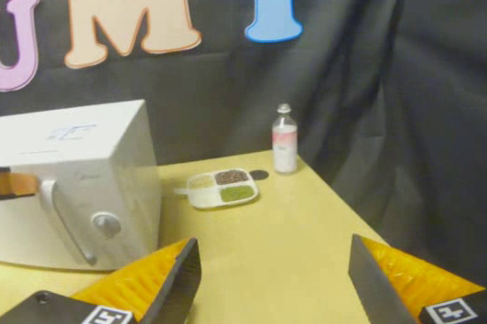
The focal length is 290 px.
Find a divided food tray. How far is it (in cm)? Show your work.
Position in the image: (222, 188)
Edges: (183, 194), (256, 184)
Size in the image = √((256 - 183)² + (194 - 184)²) = 74 px
True size ≈ 17.1 cm
Distance from the camera = focal length × true size / size in the image = 290 × 17.1 / 74 = 67.0 cm
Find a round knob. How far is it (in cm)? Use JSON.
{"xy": [104, 224], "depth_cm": 33.3}
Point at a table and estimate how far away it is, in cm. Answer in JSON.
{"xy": [269, 279], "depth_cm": 39.4}
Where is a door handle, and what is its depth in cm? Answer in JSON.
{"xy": [60, 222], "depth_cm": 29.5}
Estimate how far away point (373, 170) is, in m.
0.95
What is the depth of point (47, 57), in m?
0.60
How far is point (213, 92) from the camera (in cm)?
77.3
